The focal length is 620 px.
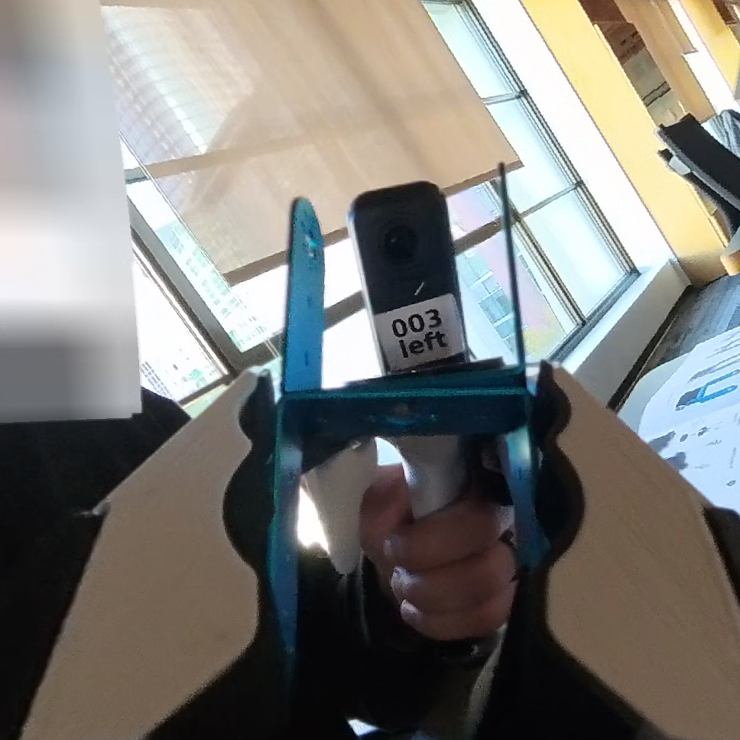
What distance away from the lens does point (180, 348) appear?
2.19m

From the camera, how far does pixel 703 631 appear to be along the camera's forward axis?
0.219 ft

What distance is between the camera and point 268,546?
0.12m

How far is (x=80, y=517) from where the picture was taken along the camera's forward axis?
91 mm

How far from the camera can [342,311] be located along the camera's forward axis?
2653 mm

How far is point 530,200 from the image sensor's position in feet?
14.01

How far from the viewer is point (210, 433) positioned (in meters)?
0.11

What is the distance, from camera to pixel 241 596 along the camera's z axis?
0.248 ft

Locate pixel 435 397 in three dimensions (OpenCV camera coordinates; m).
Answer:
(0.015, 0.007, 0.132)

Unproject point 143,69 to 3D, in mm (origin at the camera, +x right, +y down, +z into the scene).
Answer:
(-745, -984, 2232)

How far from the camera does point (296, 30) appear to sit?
9.413 ft

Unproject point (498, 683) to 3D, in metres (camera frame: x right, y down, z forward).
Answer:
(0.030, 0.073, 0.134)
